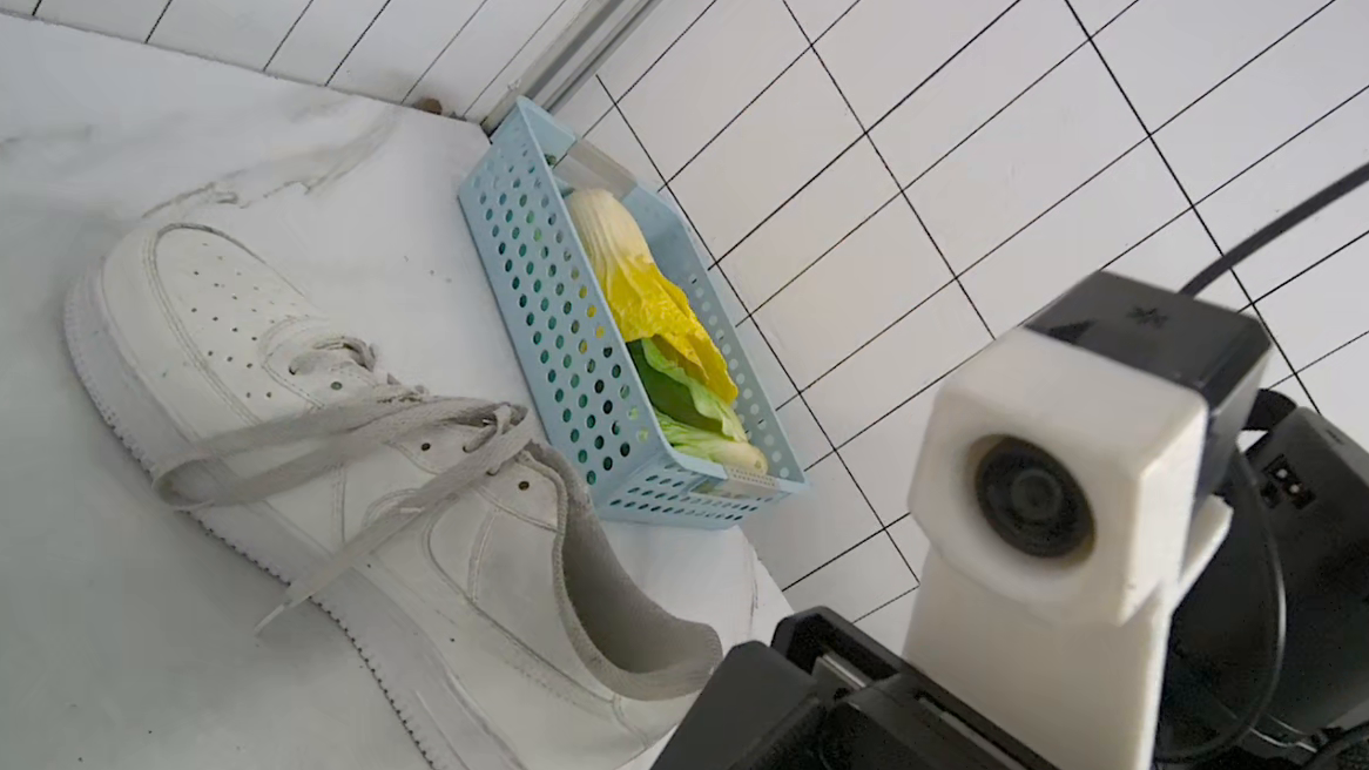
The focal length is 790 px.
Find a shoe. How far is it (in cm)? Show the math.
Location: (399, 498)
Opposite edges: (289, 587), (484, 400)
Size in pixels = sqrt((484 - 289)^2 + (587 - 400)^2) = 270 px
Real size: about 9.6 cm
Distance = focal length * real size / size in pixels = 790 * 9.6 / 270 = 28.1 cm
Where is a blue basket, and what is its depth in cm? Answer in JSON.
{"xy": [658, 484], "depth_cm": 48.9}
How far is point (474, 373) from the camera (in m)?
0.48
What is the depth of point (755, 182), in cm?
66.4
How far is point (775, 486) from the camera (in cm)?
56.9
